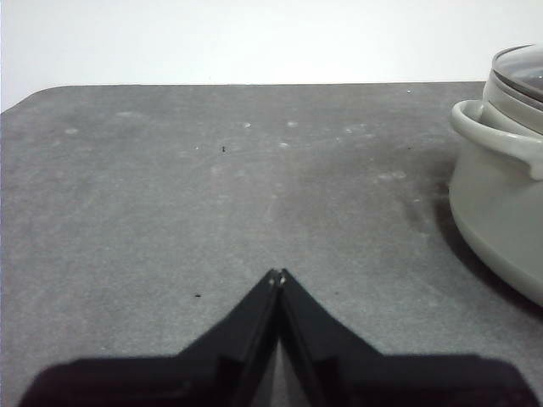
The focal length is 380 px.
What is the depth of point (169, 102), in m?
0.644
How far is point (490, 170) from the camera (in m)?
0.263
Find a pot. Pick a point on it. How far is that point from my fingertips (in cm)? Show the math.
Where the fingertips would meet: pixel (277, 281), depth ≈ 13.3 cm
Pot: pixel (501, 178), depth ≈ 25.3 cm
Forward = object depth - fingertip depth = 25.3 - 13.3 = 12.0 cm
Right of the fingertips ≈ 14.6 cm
Down from the fingertips ≈ -4.4 cm
Distance = √(forward² + right² + down²) = √(12.0² + 14.6² + (-4.4)²) = 19.4 cm
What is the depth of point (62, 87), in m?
0.713
